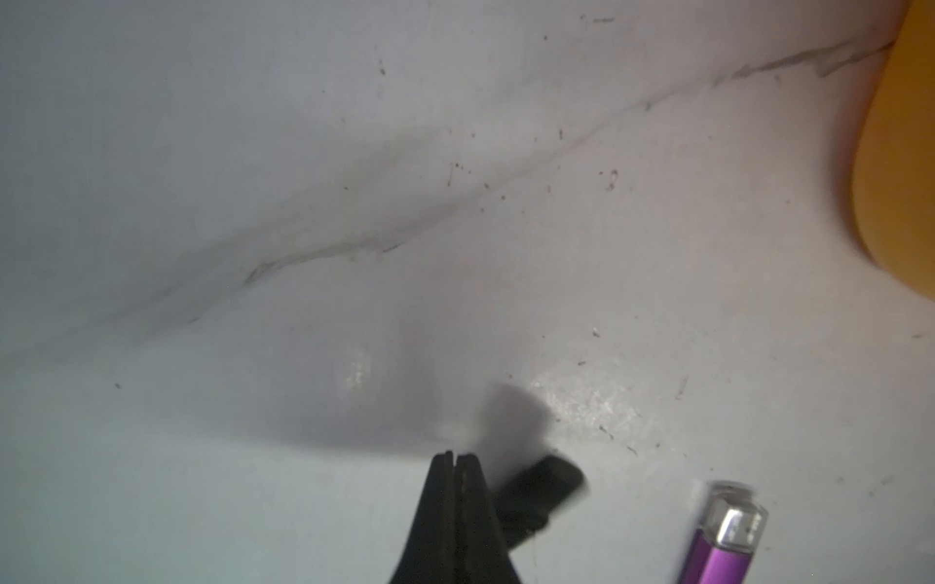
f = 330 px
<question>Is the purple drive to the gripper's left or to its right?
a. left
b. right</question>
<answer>b</answer>
